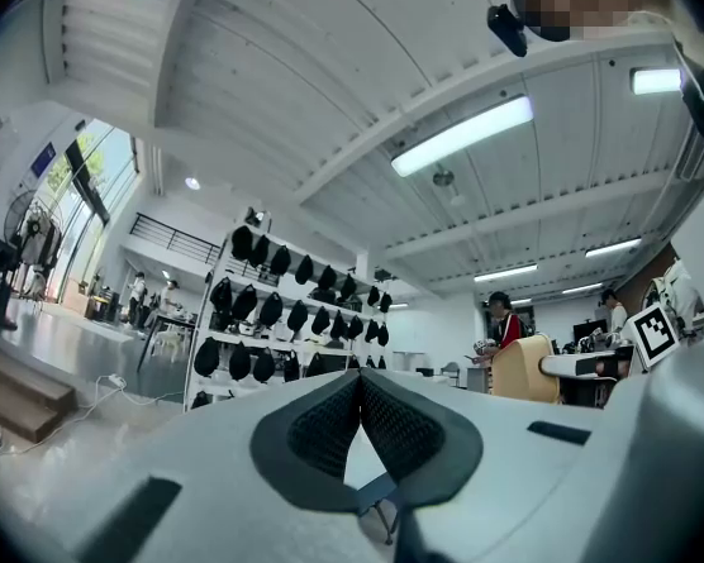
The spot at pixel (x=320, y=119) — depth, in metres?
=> 1.347 m
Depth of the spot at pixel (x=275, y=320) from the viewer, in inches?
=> 53.1 in
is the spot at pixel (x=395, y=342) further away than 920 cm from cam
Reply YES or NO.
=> NO
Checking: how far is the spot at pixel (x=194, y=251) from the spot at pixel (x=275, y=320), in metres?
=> 6.340 m
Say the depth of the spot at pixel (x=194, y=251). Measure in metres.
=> 5.330 m
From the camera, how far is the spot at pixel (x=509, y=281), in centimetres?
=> 424.0 cm
